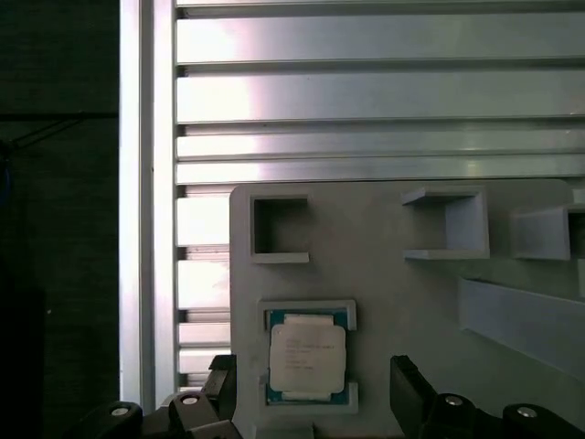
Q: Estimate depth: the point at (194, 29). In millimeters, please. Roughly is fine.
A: 239
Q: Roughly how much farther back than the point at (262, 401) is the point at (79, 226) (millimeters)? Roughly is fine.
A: 871
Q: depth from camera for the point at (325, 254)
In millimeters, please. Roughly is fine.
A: 226
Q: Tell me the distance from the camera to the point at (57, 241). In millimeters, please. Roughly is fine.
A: 1074
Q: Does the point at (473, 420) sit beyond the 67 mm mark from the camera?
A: yes
